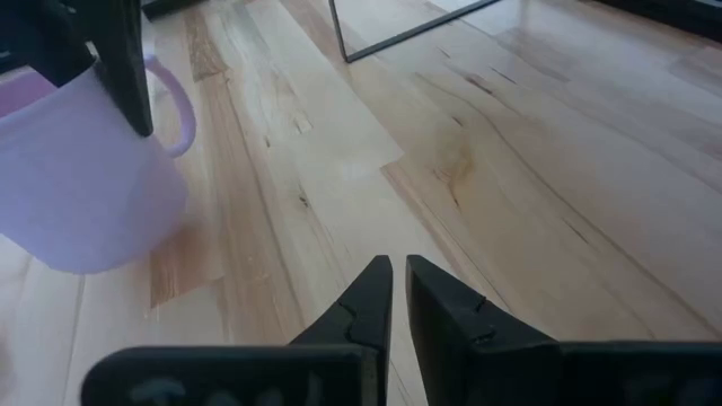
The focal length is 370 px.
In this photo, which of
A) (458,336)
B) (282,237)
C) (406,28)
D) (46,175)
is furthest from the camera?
(406,28)

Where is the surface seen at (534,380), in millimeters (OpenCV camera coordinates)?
(19, 20, 40)

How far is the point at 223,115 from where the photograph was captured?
1.071 ft

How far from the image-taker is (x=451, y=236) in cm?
19.3

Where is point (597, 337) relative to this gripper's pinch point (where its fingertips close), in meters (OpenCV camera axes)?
(0.085, 0.035, 0.037)

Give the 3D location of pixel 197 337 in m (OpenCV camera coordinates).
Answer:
(-0.084, 0.068, 0.186)

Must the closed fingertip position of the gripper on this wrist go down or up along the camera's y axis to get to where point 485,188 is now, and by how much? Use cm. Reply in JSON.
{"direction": "up", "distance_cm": 2.8}

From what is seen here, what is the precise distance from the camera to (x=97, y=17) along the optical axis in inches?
5.82

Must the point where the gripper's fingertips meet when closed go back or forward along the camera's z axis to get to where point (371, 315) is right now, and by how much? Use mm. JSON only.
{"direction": "back", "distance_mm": 42}

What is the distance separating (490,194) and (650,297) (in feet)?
0.280

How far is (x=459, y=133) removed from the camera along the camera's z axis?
0.799 feet

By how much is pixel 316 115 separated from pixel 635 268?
0.754ft

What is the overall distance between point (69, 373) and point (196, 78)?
304mm

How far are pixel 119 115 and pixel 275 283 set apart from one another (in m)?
0.111

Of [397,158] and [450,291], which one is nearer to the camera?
[450,291]

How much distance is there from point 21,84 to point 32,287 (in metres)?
0.134

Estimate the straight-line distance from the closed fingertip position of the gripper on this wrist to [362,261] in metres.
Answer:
0.087

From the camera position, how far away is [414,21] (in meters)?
0.366

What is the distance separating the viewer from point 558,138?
222 millimetres

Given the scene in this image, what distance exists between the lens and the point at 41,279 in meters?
0.238

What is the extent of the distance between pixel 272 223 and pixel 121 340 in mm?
101

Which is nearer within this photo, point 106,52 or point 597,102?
point 106,52

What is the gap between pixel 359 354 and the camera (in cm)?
3.4

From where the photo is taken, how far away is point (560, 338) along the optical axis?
0.149 meters

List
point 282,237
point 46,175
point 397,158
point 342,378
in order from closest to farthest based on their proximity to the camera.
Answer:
point 342,378 < point 46,175 < point 282,237 < point 397,158

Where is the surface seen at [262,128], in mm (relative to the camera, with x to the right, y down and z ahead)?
(-82, -63, 299)

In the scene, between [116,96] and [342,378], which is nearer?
[342,378]
